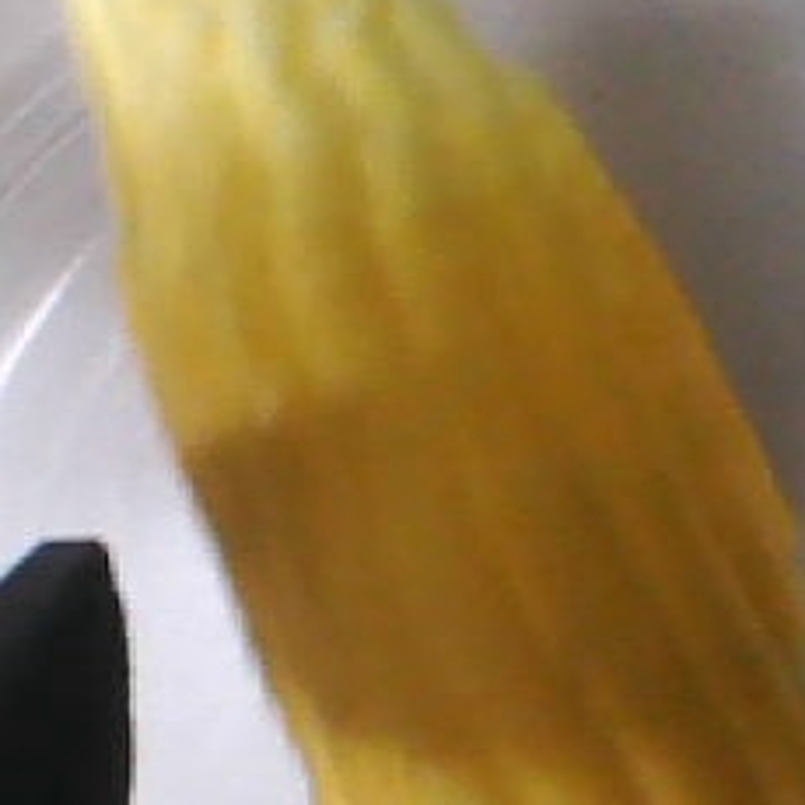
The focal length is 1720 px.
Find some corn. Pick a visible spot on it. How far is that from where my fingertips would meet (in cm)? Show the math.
Where the fingertips would meet: at (518, 630), depth ≈ 12.0 cm
Corn: at (600, 736), depth ≈ 11.7 cm
Forward = object depth − fingertip depth = 11.7 − 12.0 = -0.3 cm
Right of the fingertips ≈ 0.6 cm
Down from the fingertips ≈ 0.6 cm
Distance = √(forward² + right² + down²) = √((-0.3)² + 0.6² + 0.6²) = 0.9 cm
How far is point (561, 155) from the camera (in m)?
0.123
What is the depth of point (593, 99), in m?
0.162
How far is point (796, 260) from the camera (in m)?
0.165
